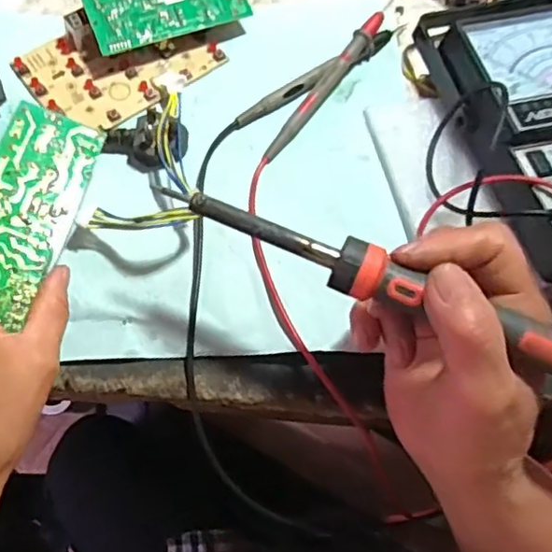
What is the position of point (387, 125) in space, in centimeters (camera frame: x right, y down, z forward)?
(6.7, -9.8, 41.3)

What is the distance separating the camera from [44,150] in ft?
1.100

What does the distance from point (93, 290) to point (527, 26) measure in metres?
0.309

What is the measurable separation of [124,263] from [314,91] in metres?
0.169

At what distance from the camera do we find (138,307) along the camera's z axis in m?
0.350

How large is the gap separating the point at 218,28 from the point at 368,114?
0.121 metres

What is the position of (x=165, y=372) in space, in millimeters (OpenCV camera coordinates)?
(-63, 52, 344)

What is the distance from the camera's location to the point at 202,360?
34.9 centimetres

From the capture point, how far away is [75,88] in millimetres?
397

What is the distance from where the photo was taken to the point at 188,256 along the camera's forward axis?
367 mm

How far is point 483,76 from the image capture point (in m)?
0.388

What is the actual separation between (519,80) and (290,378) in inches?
8.67

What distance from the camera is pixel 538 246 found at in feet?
1.255

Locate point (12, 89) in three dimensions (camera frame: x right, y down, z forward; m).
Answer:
(-0.179, -0.127, 0.388)

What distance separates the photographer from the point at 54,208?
0.330 m

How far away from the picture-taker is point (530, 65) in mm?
399
